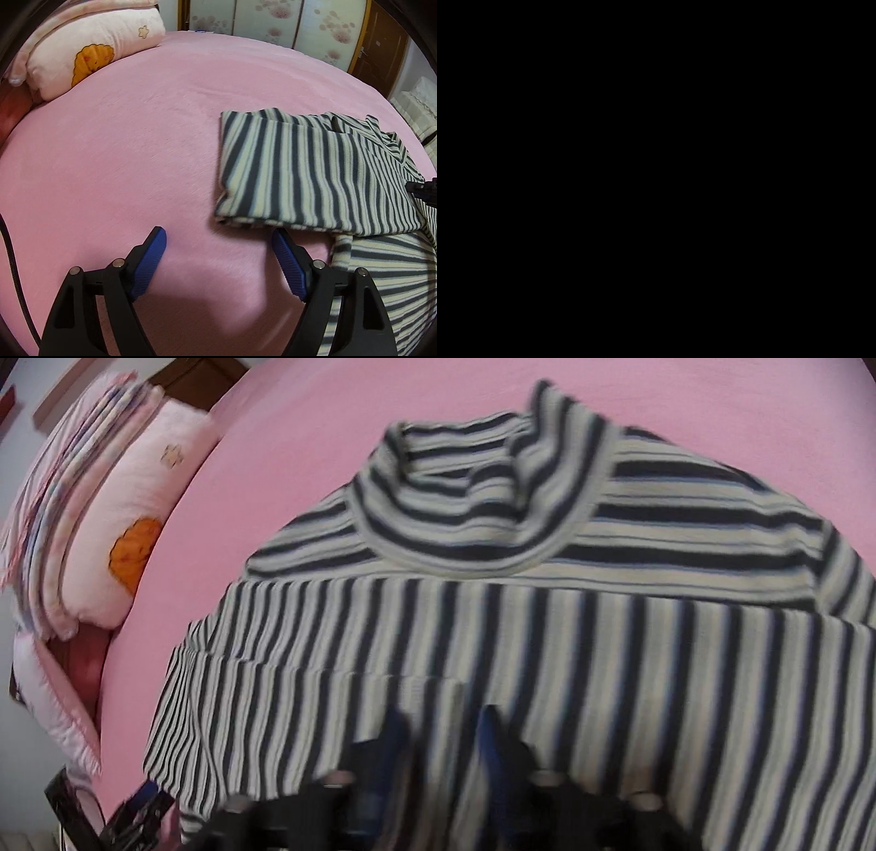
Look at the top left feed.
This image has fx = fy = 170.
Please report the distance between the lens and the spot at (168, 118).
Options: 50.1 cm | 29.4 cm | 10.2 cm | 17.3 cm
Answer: 17.3 cm
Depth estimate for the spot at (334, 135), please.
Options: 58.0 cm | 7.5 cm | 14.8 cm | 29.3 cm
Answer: 14.8 cm
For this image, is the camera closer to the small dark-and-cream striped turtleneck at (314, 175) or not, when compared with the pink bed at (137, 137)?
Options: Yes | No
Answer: Yes
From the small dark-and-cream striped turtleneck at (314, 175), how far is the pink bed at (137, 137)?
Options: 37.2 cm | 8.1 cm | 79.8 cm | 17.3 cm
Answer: 17.3 cm
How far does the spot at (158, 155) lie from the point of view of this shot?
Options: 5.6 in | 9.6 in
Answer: 5.6 in
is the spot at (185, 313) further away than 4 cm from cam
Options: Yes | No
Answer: Yes
